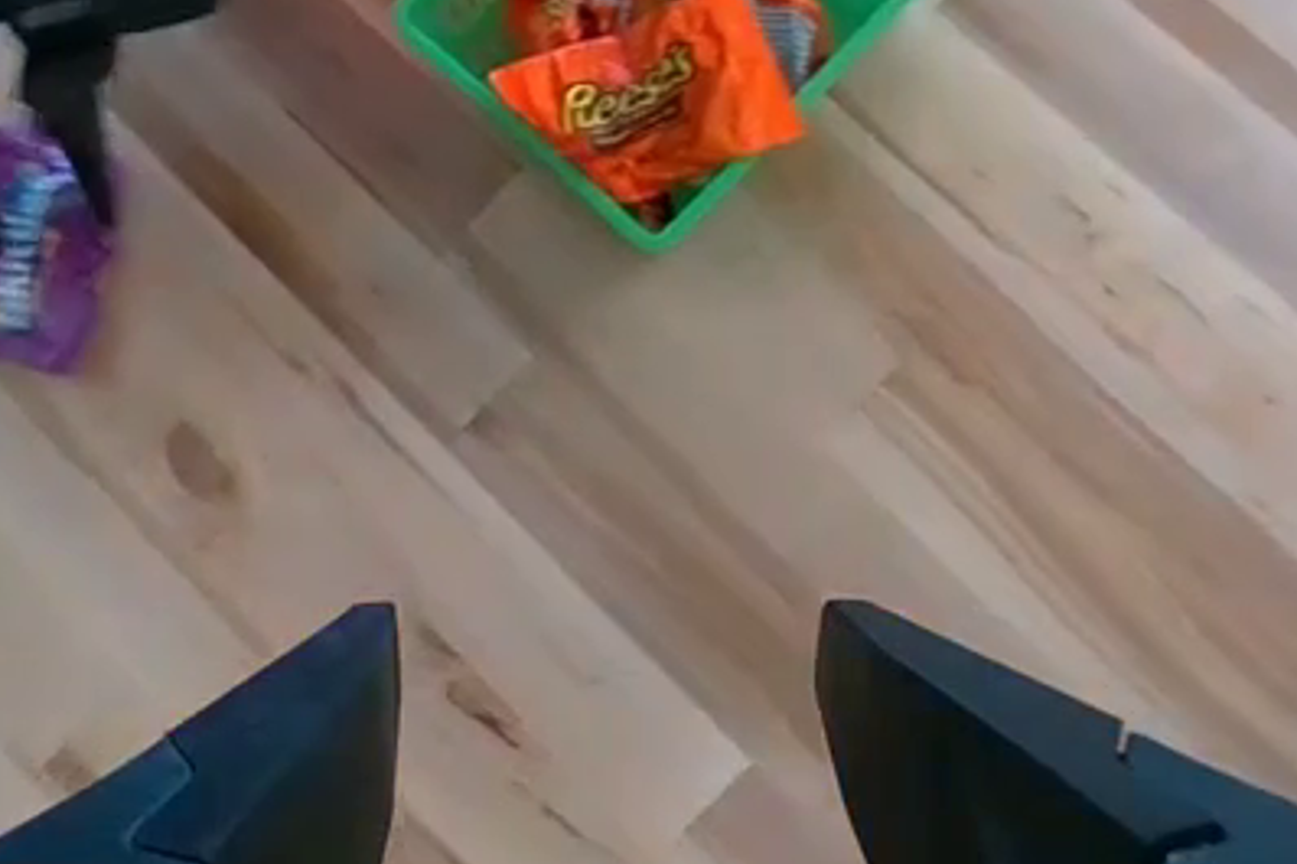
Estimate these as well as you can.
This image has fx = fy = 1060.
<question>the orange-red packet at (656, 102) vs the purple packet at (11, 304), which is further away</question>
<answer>the purple packet</answer>
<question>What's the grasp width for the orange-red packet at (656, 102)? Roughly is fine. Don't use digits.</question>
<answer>sixty-four millimetres</answer>
